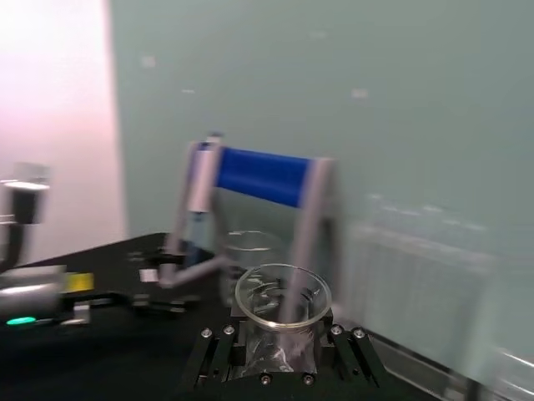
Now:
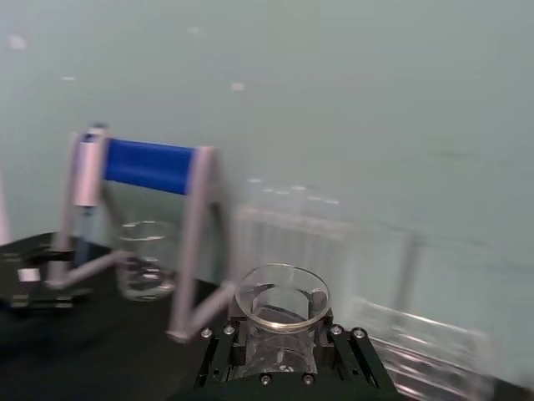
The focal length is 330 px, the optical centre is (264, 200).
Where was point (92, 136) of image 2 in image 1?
[208, 145]
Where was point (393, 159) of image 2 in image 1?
out of view
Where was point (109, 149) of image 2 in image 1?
[223, 158]
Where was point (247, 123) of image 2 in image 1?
[367, 133]
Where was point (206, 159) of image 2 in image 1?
[323, 170]
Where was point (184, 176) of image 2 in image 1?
[298, 188]
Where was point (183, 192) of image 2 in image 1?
[296, 204]
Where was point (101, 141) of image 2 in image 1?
[216, 150]
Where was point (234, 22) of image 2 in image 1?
[361, 25]
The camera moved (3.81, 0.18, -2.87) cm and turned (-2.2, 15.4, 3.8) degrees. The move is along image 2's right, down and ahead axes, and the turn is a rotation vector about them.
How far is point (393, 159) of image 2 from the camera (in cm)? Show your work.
Match in image 1: out of view, so can't triangulate
Depth by eye ≈ 42.7 cm
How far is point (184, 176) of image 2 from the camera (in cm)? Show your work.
Match in image 1: (298, 188)
Lens distortion: small
With the camera's turn undone = (298, 188) rotated by (2.2, -15.4, -3.8) degrees = (207, 176)
Shift in x = 207 − 184 = 23 px
Pixels from centre = 207 − 264 = -57 px
Depth = (focal length × move right − pixels from centre × move ahead) / shift = (330 × 3.81 − (-57) × (-2.87)) / 23 = (1257.3 − 163.59) / 23 = 1093.71 / 23 = 47.6 cm
